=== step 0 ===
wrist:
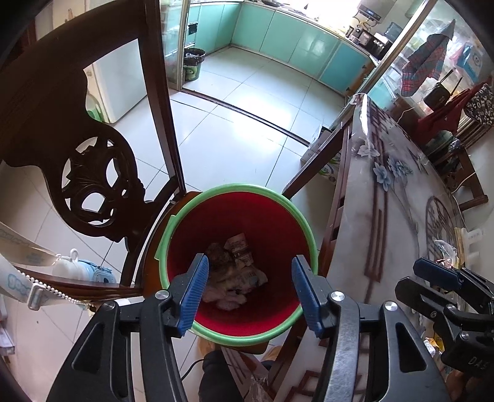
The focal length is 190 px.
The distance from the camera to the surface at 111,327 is 5 centimetres.
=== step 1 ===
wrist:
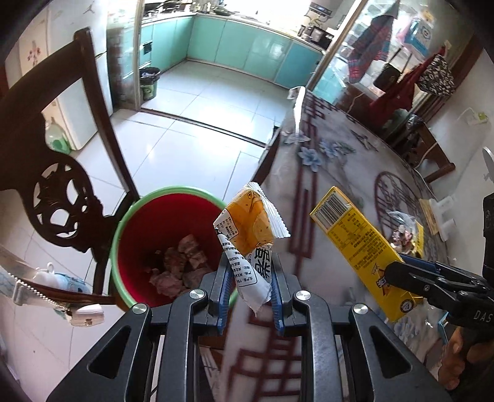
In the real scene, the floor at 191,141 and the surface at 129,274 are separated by 118 centimetres, point to point.
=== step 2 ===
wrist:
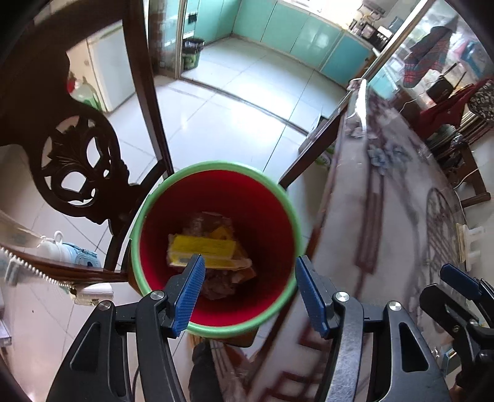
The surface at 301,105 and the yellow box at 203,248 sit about 159 centimetres from each other.
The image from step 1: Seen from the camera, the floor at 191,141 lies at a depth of 129 centimetres.
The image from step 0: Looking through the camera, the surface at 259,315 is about 32 centimetres away.
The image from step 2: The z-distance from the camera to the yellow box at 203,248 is 32 centimetres.
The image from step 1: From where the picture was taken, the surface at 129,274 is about 30 centimetres away.
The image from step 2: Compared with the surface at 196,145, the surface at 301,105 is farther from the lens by 39 centimetres.
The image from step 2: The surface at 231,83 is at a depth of 136 centimetres.
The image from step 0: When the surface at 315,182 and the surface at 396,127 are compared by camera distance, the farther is the surface at 315,182.
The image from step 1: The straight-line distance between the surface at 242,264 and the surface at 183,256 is 43 centimetres.
